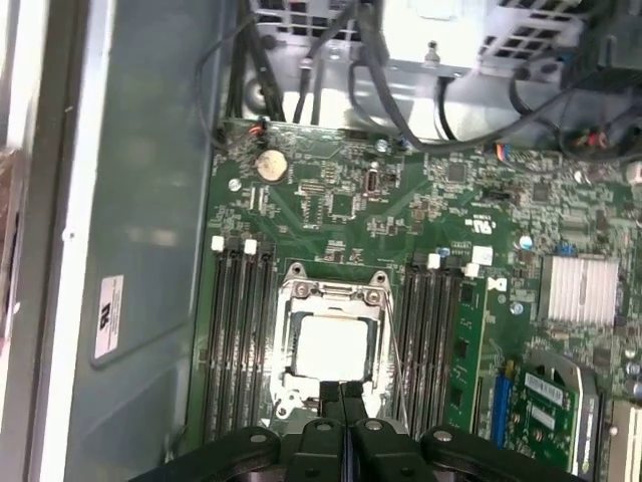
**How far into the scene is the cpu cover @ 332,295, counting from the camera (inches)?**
10.1 inches.

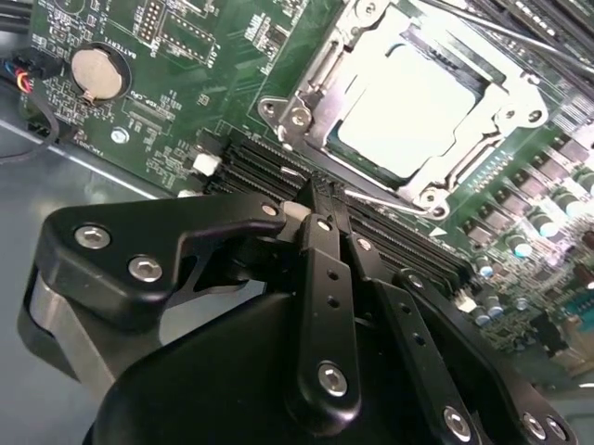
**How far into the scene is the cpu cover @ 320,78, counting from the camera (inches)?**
5.6 inches.

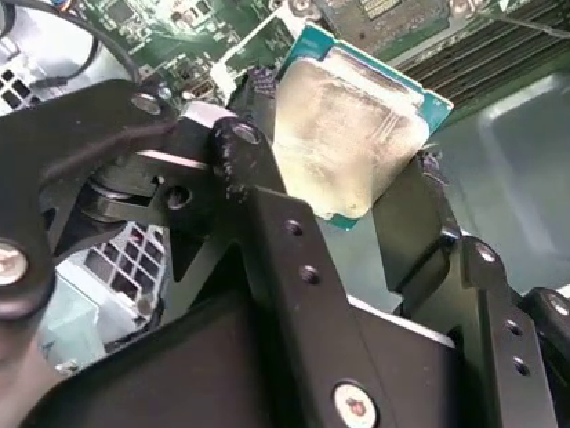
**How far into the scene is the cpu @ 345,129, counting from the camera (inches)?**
5.6 inches.

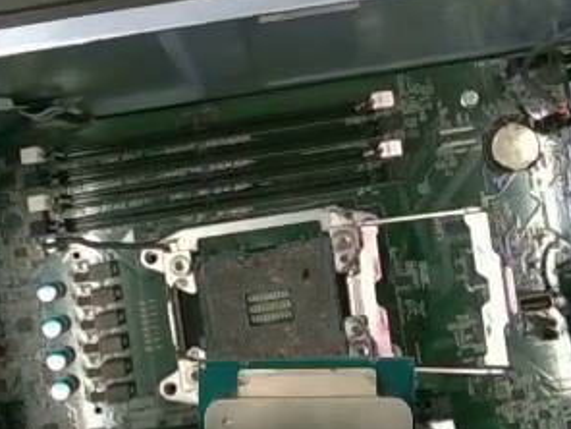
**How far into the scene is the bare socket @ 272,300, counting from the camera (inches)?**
12.8 inches.

